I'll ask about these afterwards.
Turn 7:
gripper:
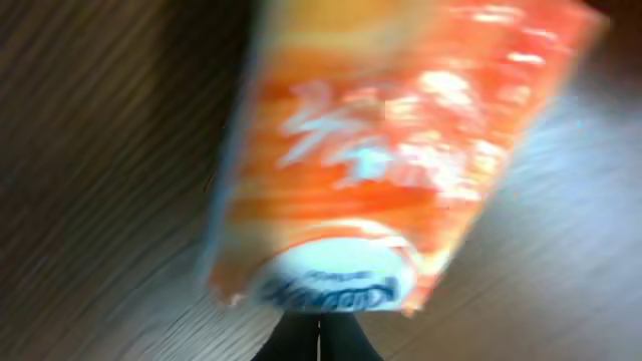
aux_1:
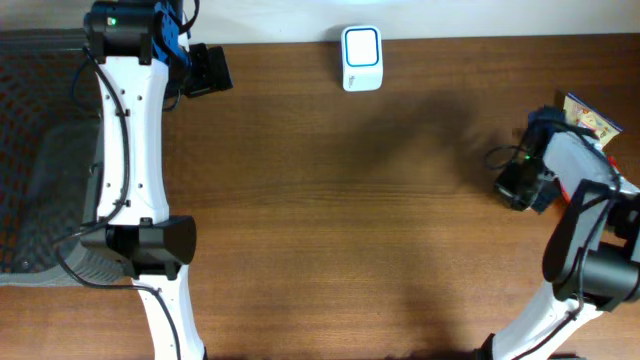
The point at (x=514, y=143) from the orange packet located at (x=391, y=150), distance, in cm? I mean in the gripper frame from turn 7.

3.8 centimetres

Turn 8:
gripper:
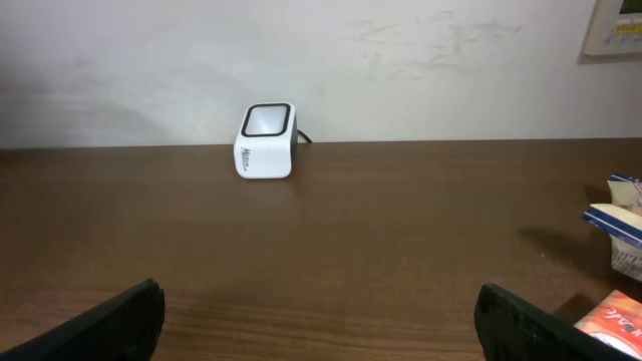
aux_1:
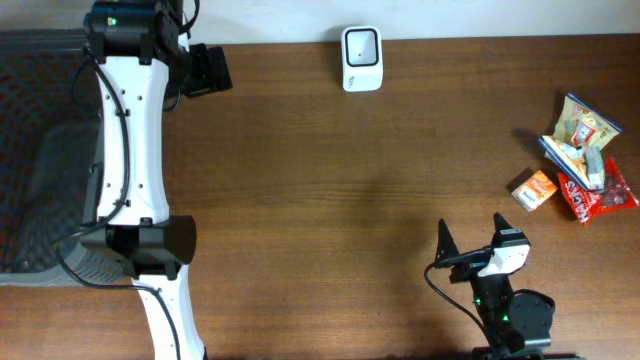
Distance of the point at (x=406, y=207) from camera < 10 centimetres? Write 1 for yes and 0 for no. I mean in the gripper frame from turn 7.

1

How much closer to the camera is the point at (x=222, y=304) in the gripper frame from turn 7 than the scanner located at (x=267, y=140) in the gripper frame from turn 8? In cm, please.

39.9 centimetres

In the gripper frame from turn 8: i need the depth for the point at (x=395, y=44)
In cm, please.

54.5 centimetres

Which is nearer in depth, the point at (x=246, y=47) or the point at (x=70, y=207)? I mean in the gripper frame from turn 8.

the point at (x=70, y=207)

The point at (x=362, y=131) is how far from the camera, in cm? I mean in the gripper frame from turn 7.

7.5 centimetres

